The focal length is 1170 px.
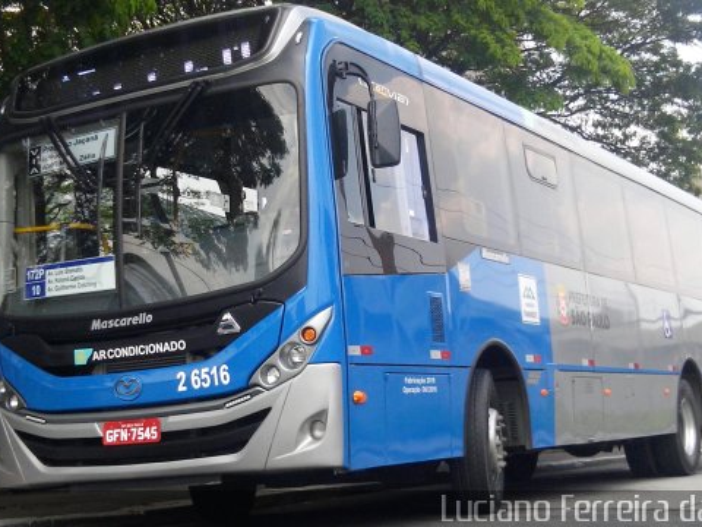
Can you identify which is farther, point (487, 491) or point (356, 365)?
point (487, 491)

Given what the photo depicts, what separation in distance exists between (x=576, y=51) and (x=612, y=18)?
4623 mm

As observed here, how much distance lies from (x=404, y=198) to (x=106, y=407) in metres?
2.63

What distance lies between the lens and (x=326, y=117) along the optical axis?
775 cm

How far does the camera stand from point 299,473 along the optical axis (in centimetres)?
751

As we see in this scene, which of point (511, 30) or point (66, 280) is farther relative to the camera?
point (511, 30)

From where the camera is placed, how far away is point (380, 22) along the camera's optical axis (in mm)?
14454

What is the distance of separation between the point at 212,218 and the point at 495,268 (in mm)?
2979

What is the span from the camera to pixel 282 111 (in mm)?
7708

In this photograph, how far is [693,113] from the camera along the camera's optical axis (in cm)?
2084

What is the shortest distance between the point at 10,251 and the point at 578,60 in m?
9.43

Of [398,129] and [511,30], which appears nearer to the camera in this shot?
[398,129]

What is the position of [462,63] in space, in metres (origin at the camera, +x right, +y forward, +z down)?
(1.52, 16.03, -2.72)

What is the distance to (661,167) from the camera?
2165 cm

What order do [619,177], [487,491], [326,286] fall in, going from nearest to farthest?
[326,286]
[487,491]
[619,177]

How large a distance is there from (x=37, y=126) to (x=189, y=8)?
7.28 meters

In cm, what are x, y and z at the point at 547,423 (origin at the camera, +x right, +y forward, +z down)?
(171, 1022, 139)

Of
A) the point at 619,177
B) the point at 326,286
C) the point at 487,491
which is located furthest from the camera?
the point at 619,177

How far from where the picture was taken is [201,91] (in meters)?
7.79

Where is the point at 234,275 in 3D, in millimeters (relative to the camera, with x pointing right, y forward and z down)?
(-737, 7430, 79)

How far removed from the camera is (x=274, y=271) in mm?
7379

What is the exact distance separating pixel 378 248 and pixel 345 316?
736 mm

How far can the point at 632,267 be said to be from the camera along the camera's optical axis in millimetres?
13166
